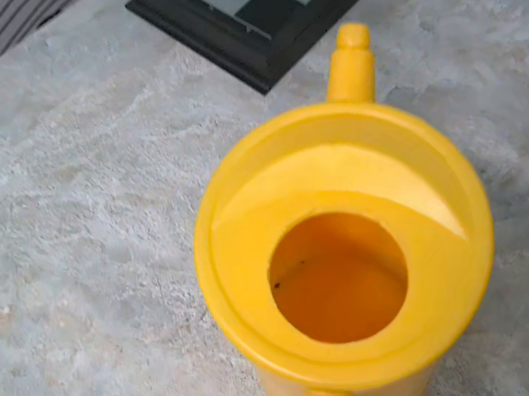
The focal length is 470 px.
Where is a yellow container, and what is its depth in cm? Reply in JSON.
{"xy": [343, 221], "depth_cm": 16.3}
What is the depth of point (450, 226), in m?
0.150
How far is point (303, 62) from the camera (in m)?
0.335
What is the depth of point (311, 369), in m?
0.139
